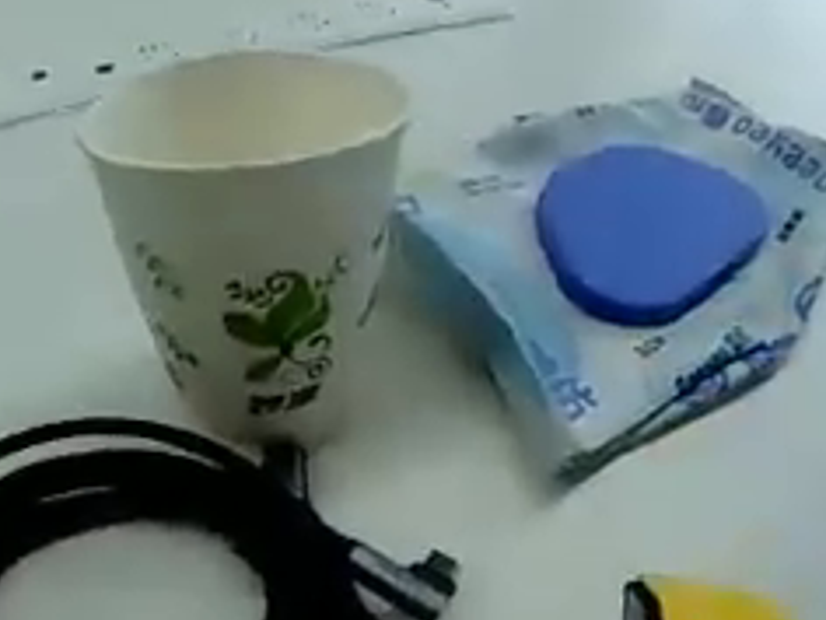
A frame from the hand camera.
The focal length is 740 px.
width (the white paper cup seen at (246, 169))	5.8 cm
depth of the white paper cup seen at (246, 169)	13.0 cm
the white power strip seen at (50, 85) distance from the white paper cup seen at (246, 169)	24.4 cm
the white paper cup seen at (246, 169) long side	9.0 cm
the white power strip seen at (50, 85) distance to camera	33.5 cm
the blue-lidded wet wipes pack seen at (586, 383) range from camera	19.1 cm
